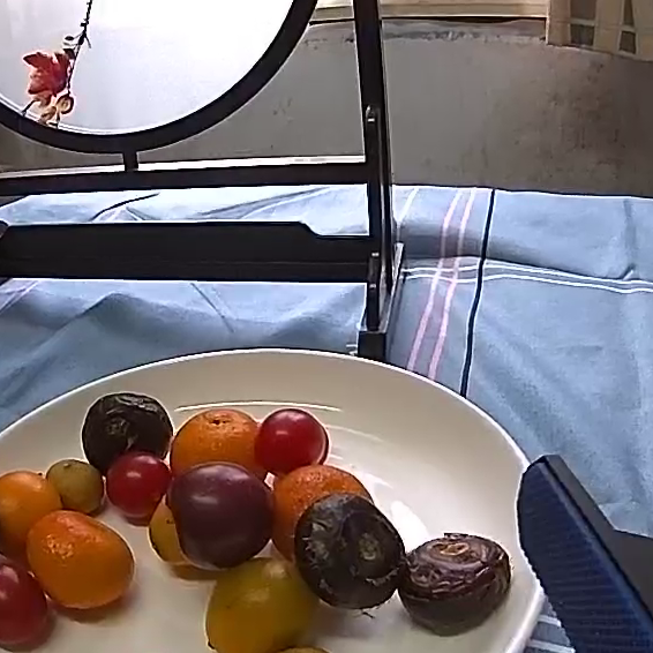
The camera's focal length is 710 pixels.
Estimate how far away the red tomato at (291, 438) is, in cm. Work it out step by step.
True span ≈ 3.1 cm
Edge pixels: (254, 451), (325, 428)
Span in the image = sqrt((325 - 254)^2 + (451 - 428)^2) = 75 px
Distance = focal length * true span / span in the image = 710 * 3.1 / 75 = 29.3 cm
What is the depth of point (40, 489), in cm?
28.1
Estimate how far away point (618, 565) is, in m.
0.081
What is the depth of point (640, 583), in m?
0.077
